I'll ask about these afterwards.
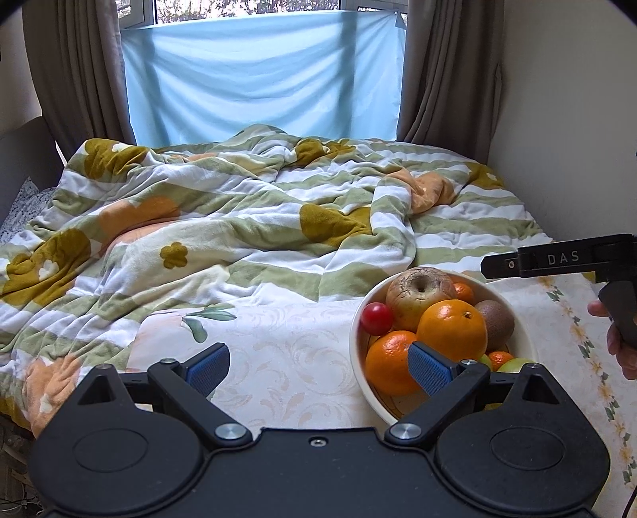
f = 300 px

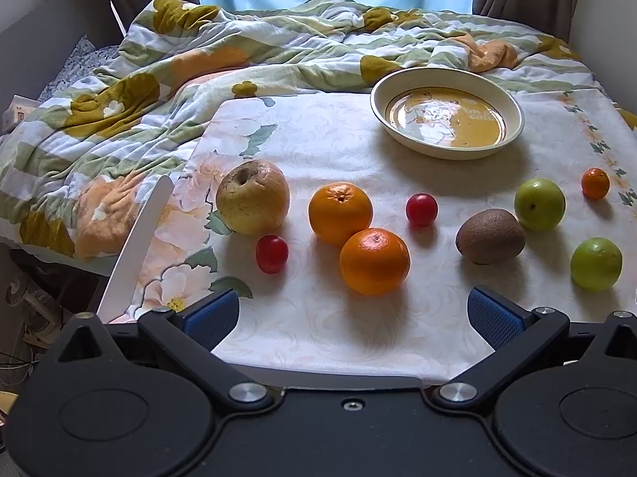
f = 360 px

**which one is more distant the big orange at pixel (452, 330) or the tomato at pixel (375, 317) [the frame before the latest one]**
tomato

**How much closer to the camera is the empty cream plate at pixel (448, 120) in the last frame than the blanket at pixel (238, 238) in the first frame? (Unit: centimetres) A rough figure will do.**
21

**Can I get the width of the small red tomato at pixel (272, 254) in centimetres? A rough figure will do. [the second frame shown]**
3

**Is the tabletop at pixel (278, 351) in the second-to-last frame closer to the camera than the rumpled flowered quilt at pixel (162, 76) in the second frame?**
yes

